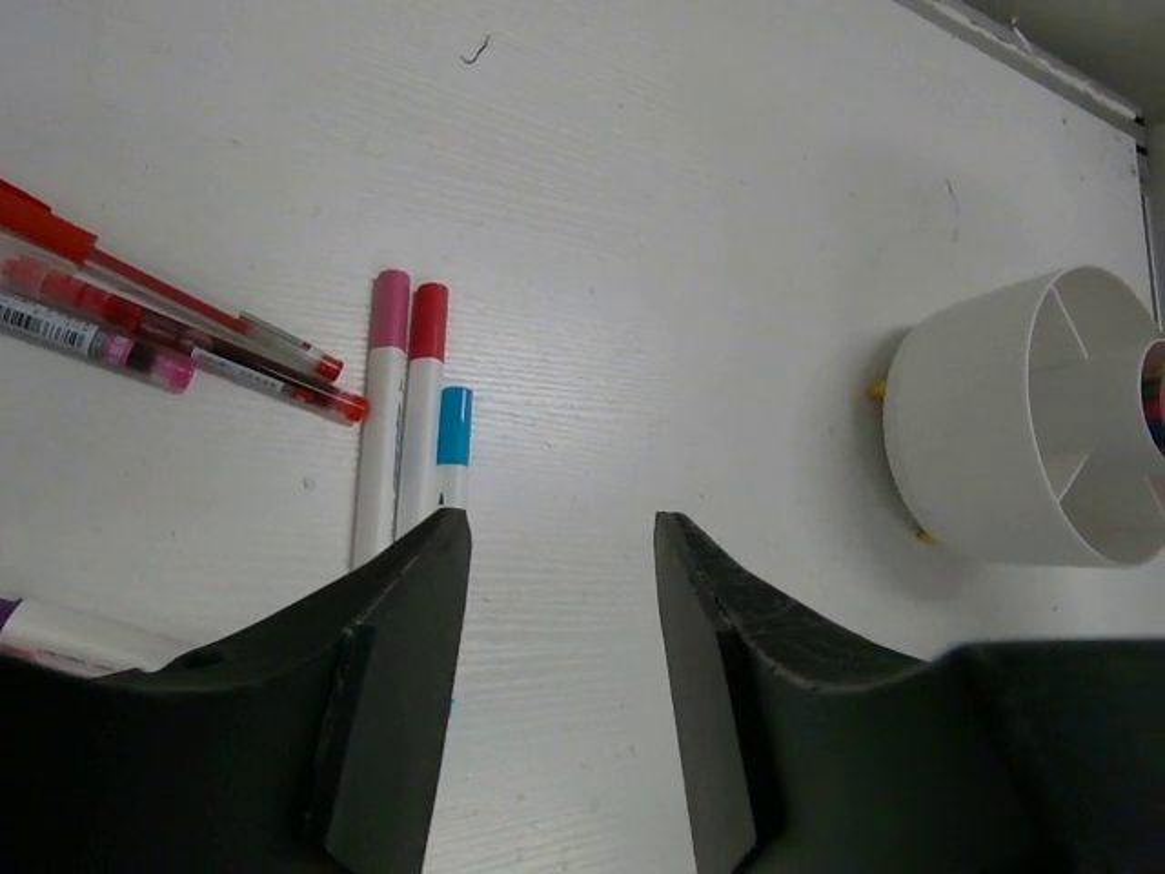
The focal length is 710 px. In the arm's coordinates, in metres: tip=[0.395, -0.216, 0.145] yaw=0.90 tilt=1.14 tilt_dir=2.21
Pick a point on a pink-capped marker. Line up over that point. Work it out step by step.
Pink-capped marker: pixel (377, 477)
Spot straight below the gripper: (399, 548)
Offset right in the image ≈ -0.011 m
Offset up in the image ≈ 0.024 m
Image right, in the arm's axes = (cos(yaw), sin(yaw)) = (cos(0.90), sin(0.90)) = (0.622, 0.783)
Image up, in the arm's axes = (-sin(yaw), cos(yaw)) = (-0.783, 0.622)
Move = offset right * image right + offset up * image up = -0.011 * (0.622, 0.783) + 0.024 * (-0.783, 0.622) = (-0.026, 0.006) m
Goal = tip + move = (0.395, -0.216) + (-0.026, 0.006) = (0.369, -0.210) m
Length of the move = sqrt((-0.026)^2 + 0.006^2) = 0.027 m
Already lined up (within 0.02 m)? 0.027 >= 0.02, so no
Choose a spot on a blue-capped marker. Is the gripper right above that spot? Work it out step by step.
Blue-capped marker: pixel (455, 432)
Spot straight below the gripper: (399, 548)
Offset right in the image ≈ 0.016 m
Offset up in the image ≈ 0.044 m
Image right, in the arm's axes = (cos(yaw), sin(yaw)) = (cos(0.90), sin(0.90)) = (0.622, 0.783)
Image up, in the arm's axes = (-sin(yaw), cos(yaw)) = (-0.783, 0.622)
Move = offset right * image right + offset up * image up = 0.016 * (0.622, 0.783) + 0.044 * (-0.783, 0.622) = (-0.024, 0.040) m
Goal = tip + move = (0.395, -0.216) + (-0.024, 0.040) = (0.371, -0.176) m
Length of the move = sqrt((-0.024)^2 + 0.040^2) = 0.047 m
Lined up (within 0.02 m)? 0.047 >= 0.02, so no
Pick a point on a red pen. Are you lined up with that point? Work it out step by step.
Red pen: pixel (30, 219)
Spot straight below the gripper: (399, 548)
Offset right in the image ≈ -0.120 m
Offset up in the image ≈ 0.096 m
Image right, in the arm's axes = (cos(yaw), sin(yaw)) = (cos(0.90), sin(0.90)) = (0.622, 0.783)
Image up, in the arm's axes = (-sin(yaw), cos(yaw)) = (-0.783, 0.622)
Move = offset right * image right + offset up * image up = -0.120 * (0.622, 0.783) + 0.096 * (-0.783, 0.622) = (-0.150, -0.034) m
Goal = tip + move = (0.395, -0.216) + (-0.150, -0.034) = (0.245, -0.250) m
Length of the move = sqrt((-0.150)^2 + (-0.034)^2) = 0.154 m
Lined up (within 0.02 m)? 0.154 >= 0.02, so no
